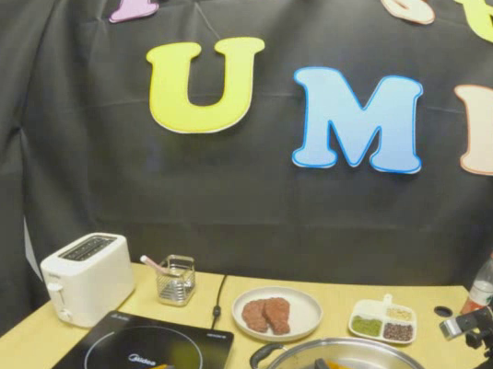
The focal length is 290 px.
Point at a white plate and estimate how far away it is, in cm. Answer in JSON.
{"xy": [305, 305], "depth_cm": 69.1}
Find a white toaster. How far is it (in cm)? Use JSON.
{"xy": [86, 277], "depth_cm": 53.6}
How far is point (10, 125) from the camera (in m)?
0.685
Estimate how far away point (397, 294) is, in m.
0.741
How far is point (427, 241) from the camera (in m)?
0.785
